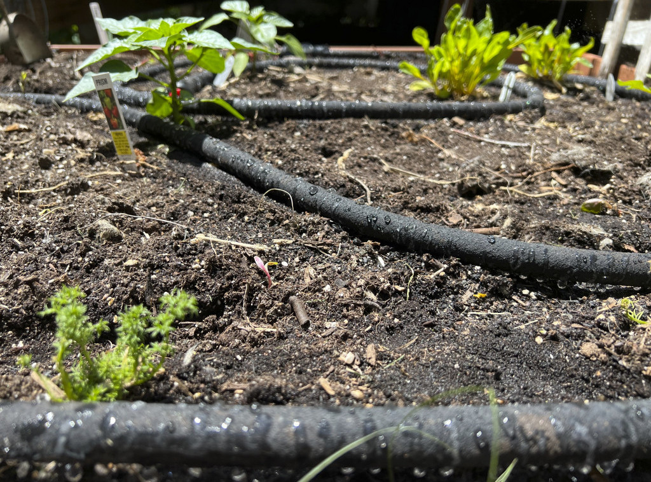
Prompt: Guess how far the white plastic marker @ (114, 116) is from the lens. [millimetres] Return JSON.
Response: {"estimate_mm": 502}

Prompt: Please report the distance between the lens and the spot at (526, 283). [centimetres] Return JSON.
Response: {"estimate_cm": 43.8}

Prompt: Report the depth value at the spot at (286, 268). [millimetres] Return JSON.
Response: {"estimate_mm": 434}

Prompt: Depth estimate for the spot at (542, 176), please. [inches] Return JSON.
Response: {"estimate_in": 21.9}

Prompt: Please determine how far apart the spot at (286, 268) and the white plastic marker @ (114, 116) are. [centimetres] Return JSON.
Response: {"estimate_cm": 21.4}

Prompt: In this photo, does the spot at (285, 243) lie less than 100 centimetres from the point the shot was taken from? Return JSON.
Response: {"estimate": true}

